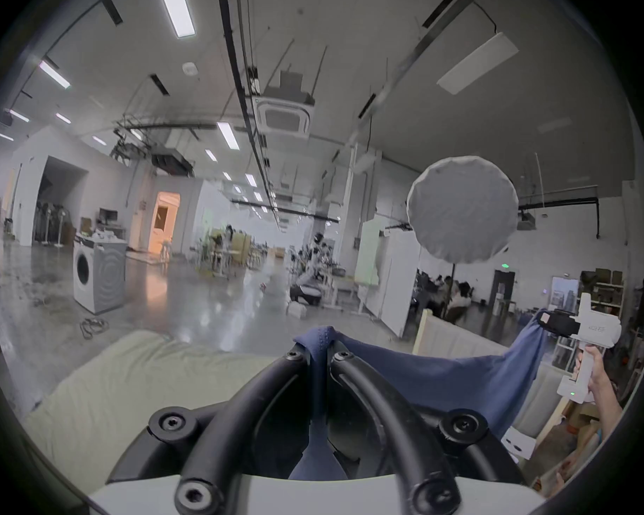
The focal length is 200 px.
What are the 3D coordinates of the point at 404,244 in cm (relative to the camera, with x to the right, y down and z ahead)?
(147.3, -22.8, 340.4)

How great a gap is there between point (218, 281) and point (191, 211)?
3105 millimetres

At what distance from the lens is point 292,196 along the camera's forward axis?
7641mm

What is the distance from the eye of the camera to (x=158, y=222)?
17.352 ft

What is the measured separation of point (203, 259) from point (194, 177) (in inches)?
113.37

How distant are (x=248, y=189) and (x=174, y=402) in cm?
739.2

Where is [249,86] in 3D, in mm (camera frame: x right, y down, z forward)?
(-1357, -3215, 2695)

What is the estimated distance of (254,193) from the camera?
6.958m

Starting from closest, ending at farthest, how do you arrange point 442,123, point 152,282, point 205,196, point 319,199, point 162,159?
point 152,282 < point 442,123 < point 162,159 < point 205,196 < point 319,199

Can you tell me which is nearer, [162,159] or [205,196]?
[162,159]

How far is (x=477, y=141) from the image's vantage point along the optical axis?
149.31 inches

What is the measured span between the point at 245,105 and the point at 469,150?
5.981 m

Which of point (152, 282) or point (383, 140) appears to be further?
point (383, 140)

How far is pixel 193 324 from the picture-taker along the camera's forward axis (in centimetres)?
210.4

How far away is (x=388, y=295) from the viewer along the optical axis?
3.607m

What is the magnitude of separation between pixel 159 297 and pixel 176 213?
4.370 metres

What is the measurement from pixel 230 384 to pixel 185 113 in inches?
295.78

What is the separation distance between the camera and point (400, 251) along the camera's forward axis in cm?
347.1

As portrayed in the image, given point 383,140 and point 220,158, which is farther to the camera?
point 220,158

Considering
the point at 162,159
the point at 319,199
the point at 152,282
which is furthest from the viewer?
the point at 319,199

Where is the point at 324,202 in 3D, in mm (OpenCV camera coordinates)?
(116, -2088, 7368)

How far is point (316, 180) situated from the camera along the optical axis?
7700mm

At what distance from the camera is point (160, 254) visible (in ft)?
16.045
